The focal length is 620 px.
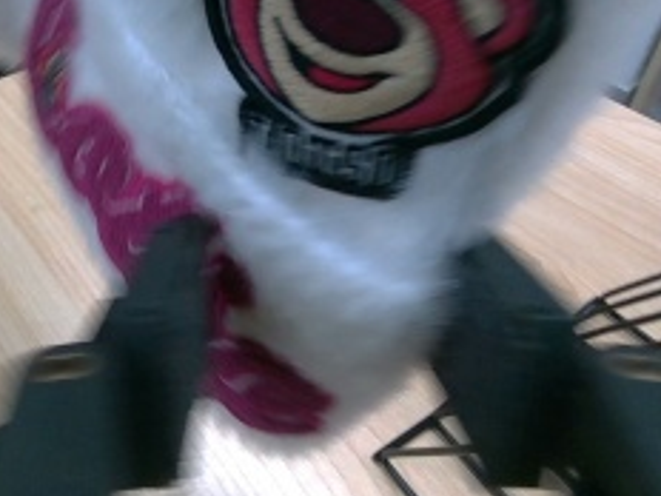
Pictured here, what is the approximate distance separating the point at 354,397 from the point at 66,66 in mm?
90

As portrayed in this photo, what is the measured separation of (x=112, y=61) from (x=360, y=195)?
2.15 inches

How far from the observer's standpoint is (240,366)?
127 millimetres

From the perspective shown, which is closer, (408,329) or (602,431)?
(602,431)

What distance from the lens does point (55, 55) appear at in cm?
12.5

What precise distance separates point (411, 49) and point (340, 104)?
0.01 metres

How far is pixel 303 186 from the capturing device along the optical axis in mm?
115

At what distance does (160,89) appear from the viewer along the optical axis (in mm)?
113

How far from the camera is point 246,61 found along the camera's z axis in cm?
10.9

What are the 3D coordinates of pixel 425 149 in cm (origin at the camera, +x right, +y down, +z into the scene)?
(1.6, -1.7, 10.9)

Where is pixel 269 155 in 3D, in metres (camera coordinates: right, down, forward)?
(-0.012, -0.017, 0.115)

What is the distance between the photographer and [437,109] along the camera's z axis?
0.11 metres

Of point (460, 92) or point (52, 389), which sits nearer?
point (52, 389)

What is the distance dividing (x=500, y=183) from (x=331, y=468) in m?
0.21

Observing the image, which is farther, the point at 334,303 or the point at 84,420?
the point at 334,303

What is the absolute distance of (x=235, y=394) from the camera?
0.13 metres

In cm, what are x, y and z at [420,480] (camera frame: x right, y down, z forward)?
(3.8, 10.2, 28.2)

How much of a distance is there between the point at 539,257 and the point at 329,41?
302mm

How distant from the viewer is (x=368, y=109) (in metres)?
0.11

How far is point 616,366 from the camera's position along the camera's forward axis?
0.07 m

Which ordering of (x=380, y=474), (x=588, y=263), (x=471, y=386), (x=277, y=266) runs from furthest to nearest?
(x=588, y=263) → (x=380, y=474) → (x=277, y=266) → (x=471, y=386)

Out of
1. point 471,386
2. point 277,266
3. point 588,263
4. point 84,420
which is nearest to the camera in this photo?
point 84,420

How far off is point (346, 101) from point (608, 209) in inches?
13.61
